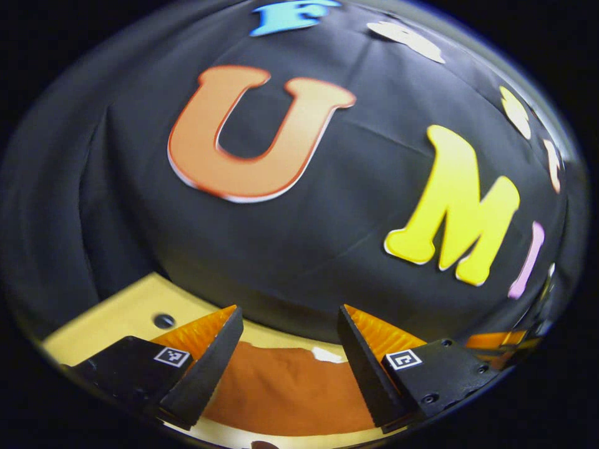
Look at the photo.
### So how far is the point at (x=313, y=214) from the point at (x=289, y=177)? (in mm) No need to be exact.
71 mm

### Range to the point at (x=219, y=196)? (in mm) No need to be exact.
298 mm

### Estimate the true distance between the point at (x=219, y=196) and the point at (x=240, y=88). (in mm) No need to be exact.
224 mm

